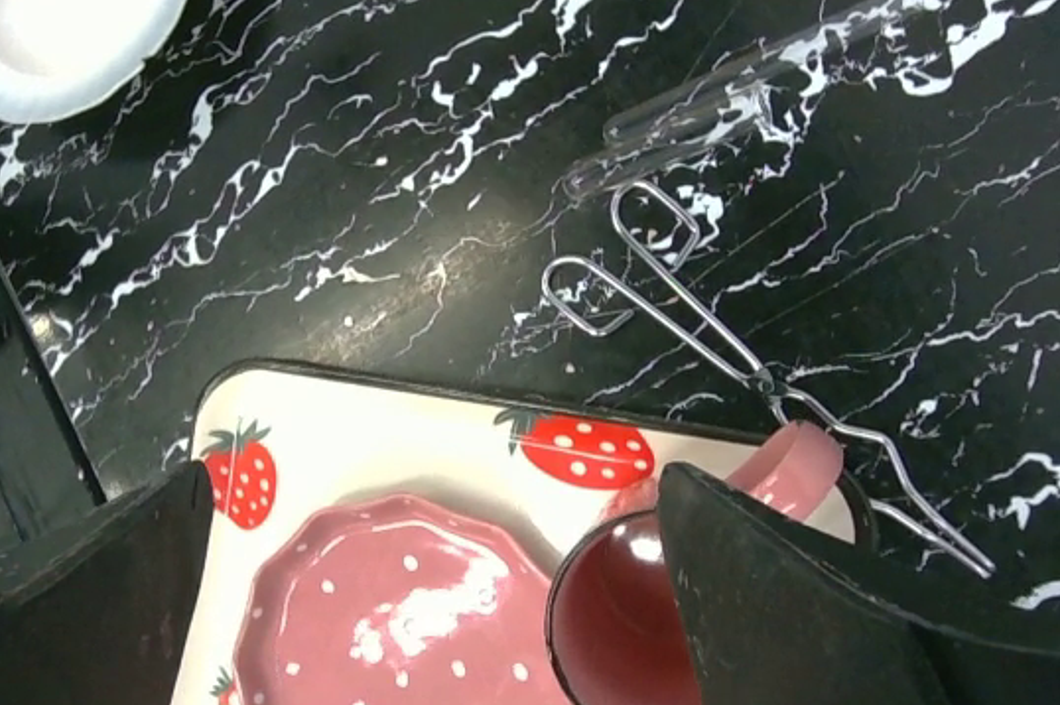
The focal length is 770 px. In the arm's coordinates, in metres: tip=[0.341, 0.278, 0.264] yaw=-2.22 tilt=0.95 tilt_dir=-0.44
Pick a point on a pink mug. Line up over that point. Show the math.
Pink mug: pixel (615, 629)
Where the gripper would land: (581, 439)
Offset right in the picture: about 0.023 m
Offset up in the picture: about -0.069 m
Picture right, in the arm's axes = (cos(yaw), sin(yaw)) = (cos(-2.22), sin(-2.22)) = (-0.605, -0.797)
Picture up, in the arm's axes = (-sin(yaw), cos(yaw)) = (0.797, -0.605)
Move = offset right * picture right + offset up * picture up = 0.023 * (-0.605, -0.797) + (-0.069) * (0.797, -0.605) = (-0.069, 0.023) m
Goal = tip + move = (0.341, 0.278) + (-0.069, 0.023) = (0.272, 0.301) m
Length of the move = sqrt((-0.069)^2 + 0.023^2) = 0.073 m
Lined up to begin with (within 0.02 m)? 0.073 >= 0.02, so no
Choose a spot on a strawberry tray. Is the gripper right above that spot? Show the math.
Strawberry tray: pixel (296, 442)
Where the gripper would land: (581, 439)
Offset right in the picture: about -0.159 m
Offset up in the picture: about -0.002 m
Picture right, in the arm's axes = (cos(yaw), sin(yaw)) = (cos(-2.22), sin(-2.22)) = (-0.605, -0.797)
Picture up, in the arm's axes = (-sin(yaw), cos(yaw)) = (0.797, -0.605)
Move = offset right * picture right + offset up * picture up = -0.159 * (-0.605, -0.797) + (-0.002) * (0.797, -0.605) = (0.095, 0.128) m
Goal = tip + move = (0.341, 0.278) + (0.095, 0.128) = (0.436, 0.406) m
Length of the move = sqrt(0.095^2 + 0.128^2) = 0.159 m
Lined up (within 0.02 m)? 0.159 >= 0.02, so no
